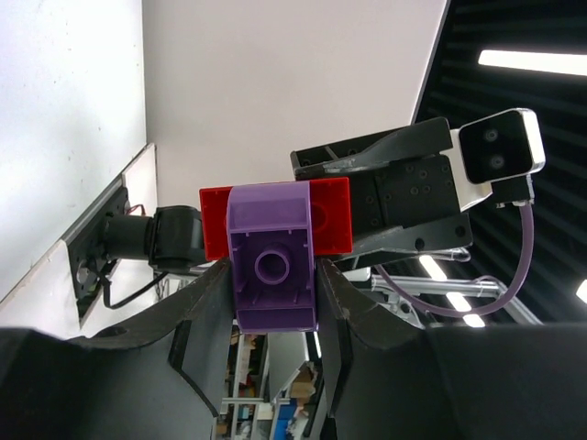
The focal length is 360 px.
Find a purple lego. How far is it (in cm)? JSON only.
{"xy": [268, 217], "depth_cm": 14.1}
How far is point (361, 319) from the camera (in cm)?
8.2
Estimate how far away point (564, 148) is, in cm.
221.1
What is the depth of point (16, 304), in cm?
30.3
